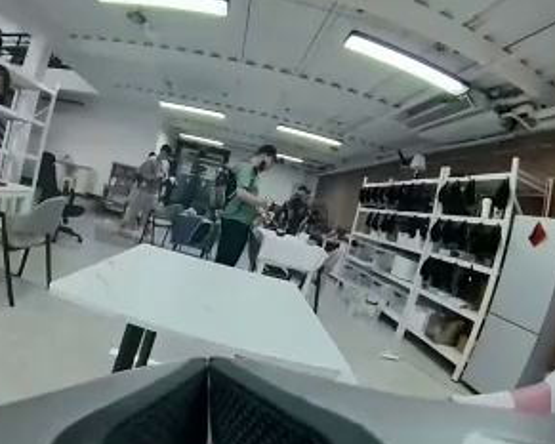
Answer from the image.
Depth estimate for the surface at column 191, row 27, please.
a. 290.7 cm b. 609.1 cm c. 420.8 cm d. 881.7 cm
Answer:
a
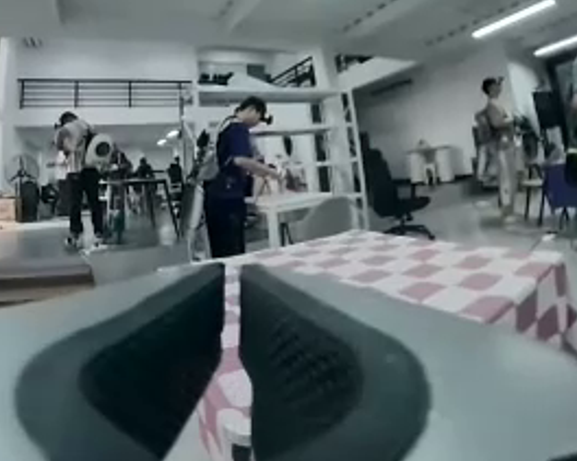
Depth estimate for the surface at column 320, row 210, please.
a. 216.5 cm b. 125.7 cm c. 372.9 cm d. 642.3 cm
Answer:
a
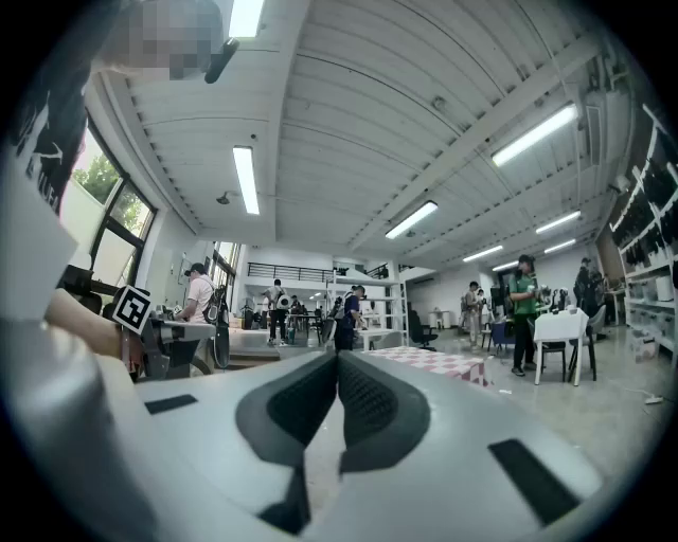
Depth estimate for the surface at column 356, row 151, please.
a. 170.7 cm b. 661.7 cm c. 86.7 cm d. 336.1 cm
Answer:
a
